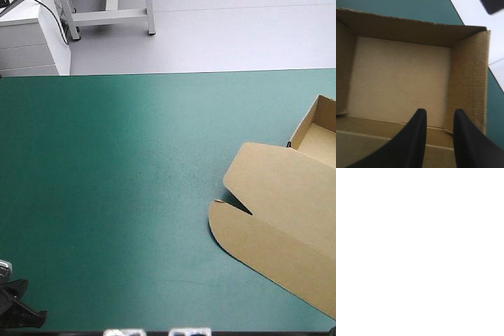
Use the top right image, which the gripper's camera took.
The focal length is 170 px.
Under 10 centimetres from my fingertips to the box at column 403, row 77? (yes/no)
no
